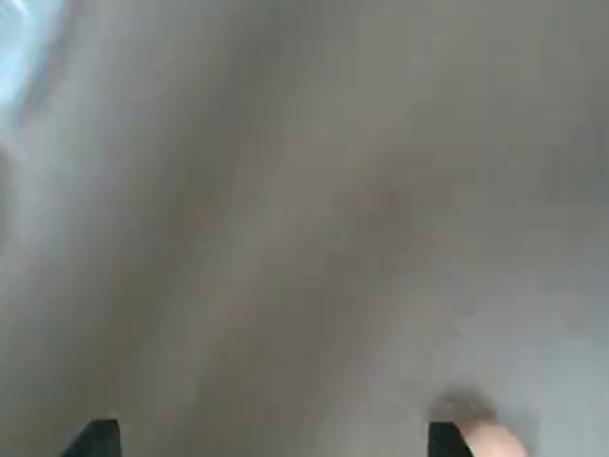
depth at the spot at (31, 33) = 28 centimetres
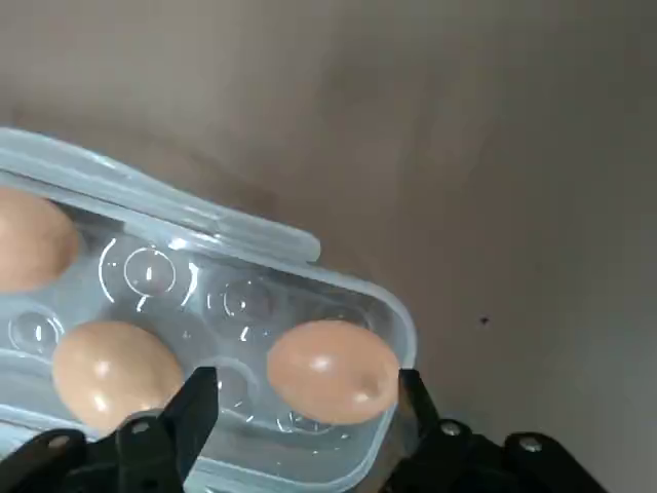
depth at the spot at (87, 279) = 19 centimetres
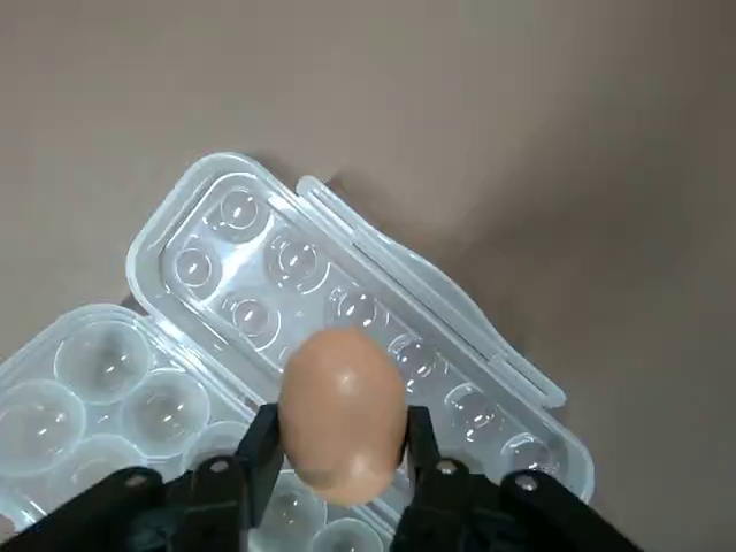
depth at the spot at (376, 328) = 28 centimetres
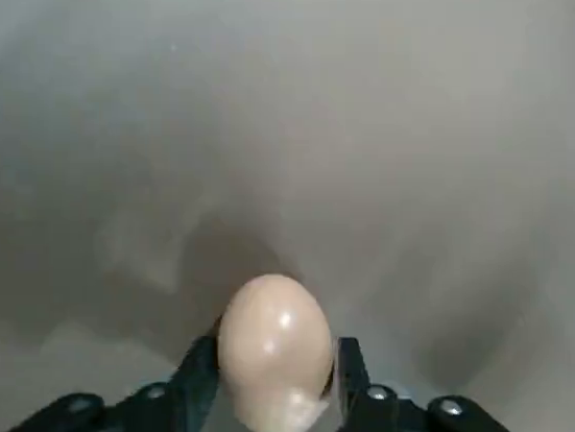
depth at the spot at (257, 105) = 15 centimetres
